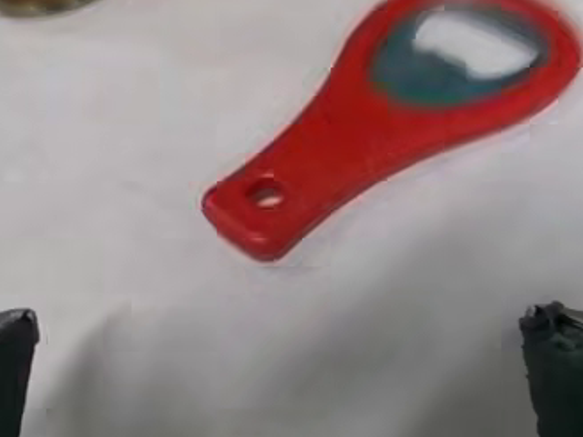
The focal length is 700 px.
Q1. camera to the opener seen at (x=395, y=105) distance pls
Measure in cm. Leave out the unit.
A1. 15.4

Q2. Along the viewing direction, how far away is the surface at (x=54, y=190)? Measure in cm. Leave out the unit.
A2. 14.8

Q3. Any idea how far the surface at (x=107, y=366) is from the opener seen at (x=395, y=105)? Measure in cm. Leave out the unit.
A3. 8.1

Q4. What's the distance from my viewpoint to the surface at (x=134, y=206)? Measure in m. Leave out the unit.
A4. 0.144

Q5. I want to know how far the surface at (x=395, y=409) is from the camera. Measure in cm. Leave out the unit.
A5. 11.3

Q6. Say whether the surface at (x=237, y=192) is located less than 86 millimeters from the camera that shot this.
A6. No.

